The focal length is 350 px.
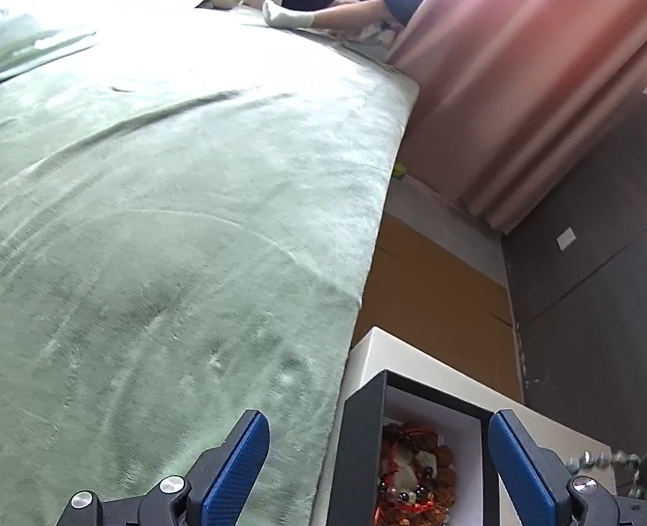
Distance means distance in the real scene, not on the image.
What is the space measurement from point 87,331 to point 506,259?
1.73 meters

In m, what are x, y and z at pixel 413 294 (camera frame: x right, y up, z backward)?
(0.290, -0.100, -1.094)

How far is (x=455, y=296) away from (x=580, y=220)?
65.5 cm

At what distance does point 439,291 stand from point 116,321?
1097 mm

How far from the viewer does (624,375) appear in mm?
642

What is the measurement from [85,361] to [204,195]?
0.20m

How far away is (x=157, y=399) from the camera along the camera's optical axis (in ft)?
0.64

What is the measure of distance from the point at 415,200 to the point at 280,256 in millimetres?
1323

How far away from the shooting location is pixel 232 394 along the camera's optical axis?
0.721 ft

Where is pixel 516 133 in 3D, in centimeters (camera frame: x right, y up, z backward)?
(81.7, 61.1, -129.6)

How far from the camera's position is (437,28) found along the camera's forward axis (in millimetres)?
1166

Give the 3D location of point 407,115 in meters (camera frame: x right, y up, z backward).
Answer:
(0.224, 0.432, -0.916)

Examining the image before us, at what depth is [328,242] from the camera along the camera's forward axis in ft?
1.22

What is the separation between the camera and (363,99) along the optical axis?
81.6 cm

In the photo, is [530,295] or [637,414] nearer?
[637,414]

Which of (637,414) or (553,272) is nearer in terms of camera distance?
(637,414)

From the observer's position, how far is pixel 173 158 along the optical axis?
361mm

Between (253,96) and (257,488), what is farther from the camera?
(253,96)

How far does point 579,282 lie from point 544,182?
0.61 metres

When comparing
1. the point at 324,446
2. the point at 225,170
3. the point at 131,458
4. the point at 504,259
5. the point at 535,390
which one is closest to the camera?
the point at 131,458

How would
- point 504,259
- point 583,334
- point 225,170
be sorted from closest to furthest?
point 225,170 → point 583,334 → point 504,259

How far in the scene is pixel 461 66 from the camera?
1.25 meters

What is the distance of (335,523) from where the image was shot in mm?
167
